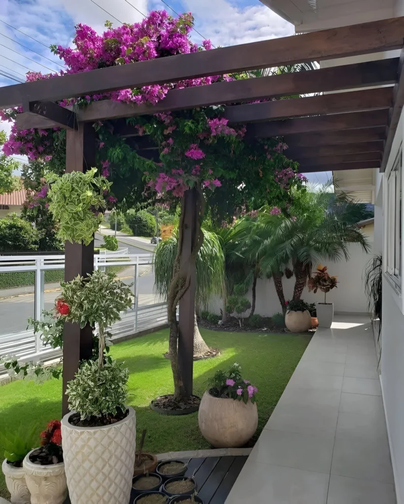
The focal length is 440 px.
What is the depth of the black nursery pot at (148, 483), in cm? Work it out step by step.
Opposite edges: (132, 485), (162, 480)
True size ≈ 19.8 cm
Size in the image = √((162 - 132)² + (485 - 480)²) = 30 px
Depth = focal length · true size / size in the image = 440 · 19.8 / 30 = 290.4 cm
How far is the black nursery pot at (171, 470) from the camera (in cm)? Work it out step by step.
Opposite edges: (155, 471), (187, 465)
True size ≈ 22.1 cm
Size in the image = √((187 - 155)² + (471 - 465)²) = 33 px
Depth = focal length · true size / size in the image = 440 · 22.1 / 33 = 294.7 cm
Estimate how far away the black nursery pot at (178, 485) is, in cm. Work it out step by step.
Opposite edges: (162, 488), (195, 484)
True size ≈ 22.0 cm
Size in the image = √((195 - 162)² + (488 - 484)²) = 33 px
Depth = focal length · true size / size in the image = 440 · 22.0 / 33 = 293.3 cm
